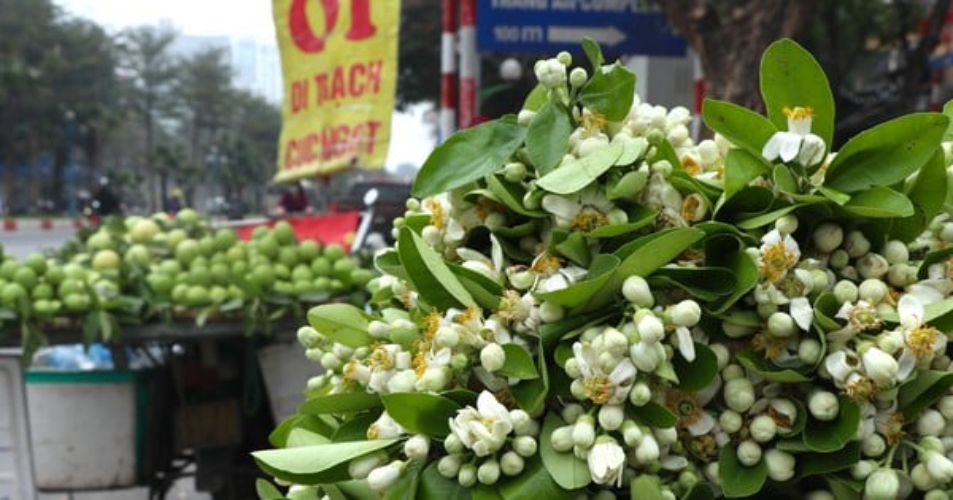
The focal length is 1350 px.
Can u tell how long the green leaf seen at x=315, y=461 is 10.0 centimeters.
